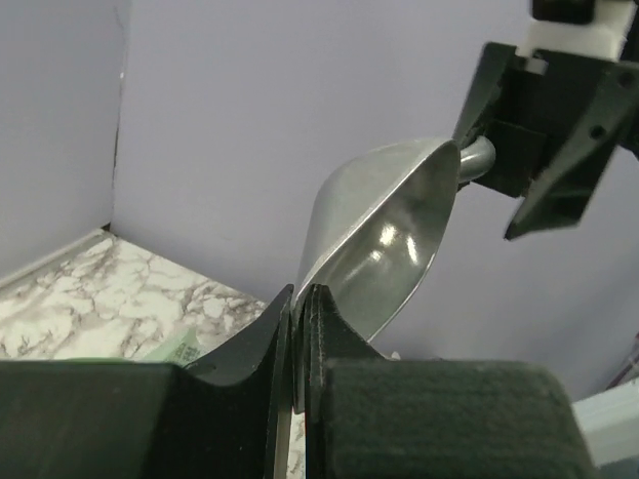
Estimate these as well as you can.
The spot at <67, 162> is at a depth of 0.686 m.
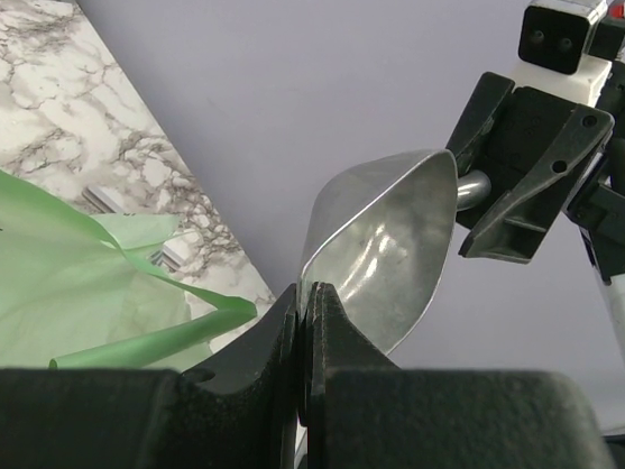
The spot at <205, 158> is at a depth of 0.738 m.
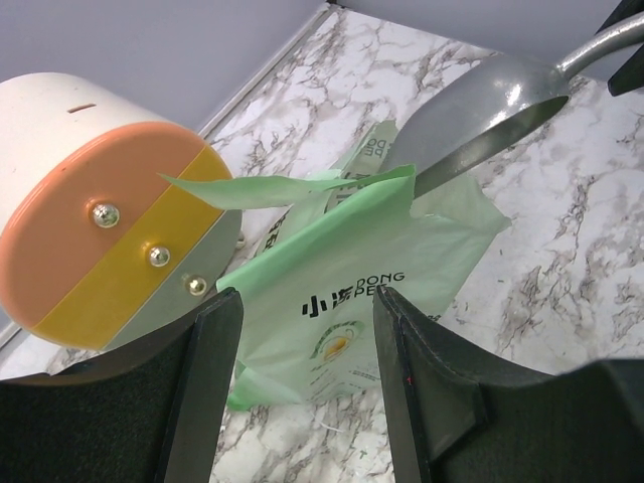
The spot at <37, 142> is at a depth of 0.303 m.
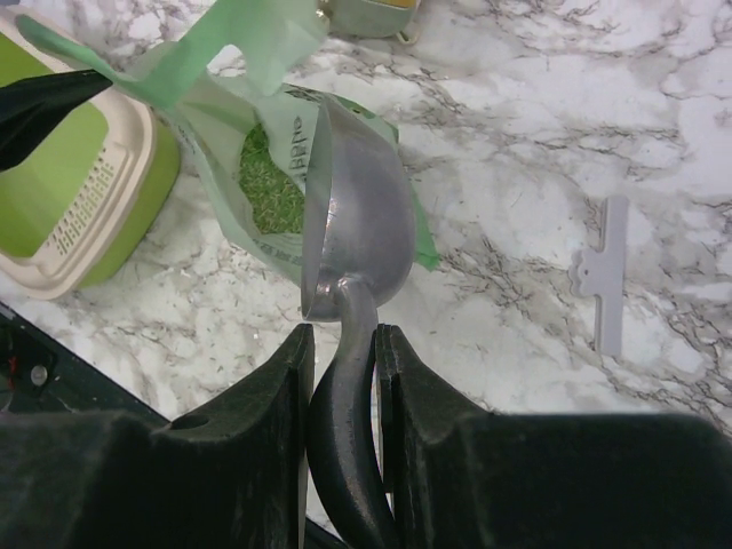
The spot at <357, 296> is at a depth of 0.151 m.
